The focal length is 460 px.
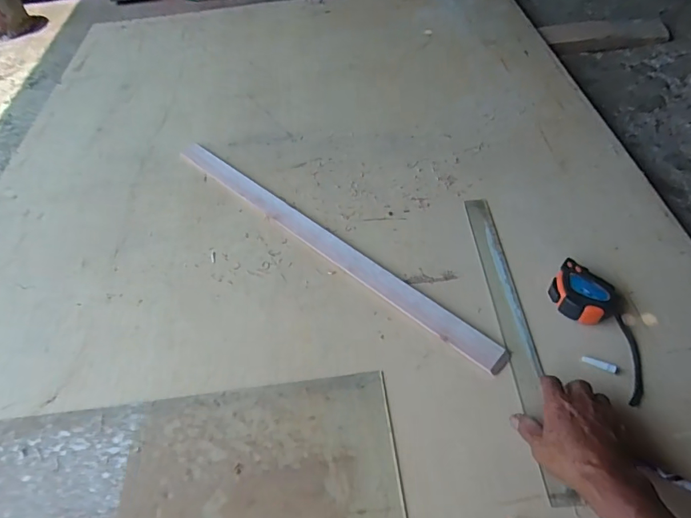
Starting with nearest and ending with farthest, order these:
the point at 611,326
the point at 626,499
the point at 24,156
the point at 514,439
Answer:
the point at 626,499 < the point at 514,439 < the point at 611,326 < the point at 24,156

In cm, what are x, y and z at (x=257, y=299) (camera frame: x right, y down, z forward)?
(-13.5, 6.2, 70.4)

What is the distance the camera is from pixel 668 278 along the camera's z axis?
648 millimetres

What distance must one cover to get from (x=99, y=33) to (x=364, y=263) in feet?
3.703

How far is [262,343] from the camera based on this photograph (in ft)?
2.155

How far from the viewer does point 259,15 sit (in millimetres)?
1299

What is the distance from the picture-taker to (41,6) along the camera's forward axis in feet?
5.064

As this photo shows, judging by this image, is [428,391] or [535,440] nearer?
[535,440]

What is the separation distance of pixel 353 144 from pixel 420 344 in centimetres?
45.5

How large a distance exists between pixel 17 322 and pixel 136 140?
1.445 feet

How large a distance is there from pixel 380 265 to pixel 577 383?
317mm

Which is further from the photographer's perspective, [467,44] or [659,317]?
[467,44]

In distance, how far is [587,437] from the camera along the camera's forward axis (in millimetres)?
443

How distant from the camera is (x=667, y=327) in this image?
1.986ft

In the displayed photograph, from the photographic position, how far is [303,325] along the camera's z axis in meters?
0.671

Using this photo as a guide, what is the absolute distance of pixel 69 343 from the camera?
68.5cm

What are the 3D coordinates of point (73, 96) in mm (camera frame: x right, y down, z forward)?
(-666, -399, 1123)

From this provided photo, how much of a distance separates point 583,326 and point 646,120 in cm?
58.4

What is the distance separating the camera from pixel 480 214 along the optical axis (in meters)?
0.763

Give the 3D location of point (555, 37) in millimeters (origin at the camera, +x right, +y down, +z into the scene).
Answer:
(529, -559, 1156)

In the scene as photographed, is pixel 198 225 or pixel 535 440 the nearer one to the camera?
pixel 535 440

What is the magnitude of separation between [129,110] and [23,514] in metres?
0.833

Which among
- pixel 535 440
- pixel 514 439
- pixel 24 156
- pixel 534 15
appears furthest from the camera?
pixel 534 15
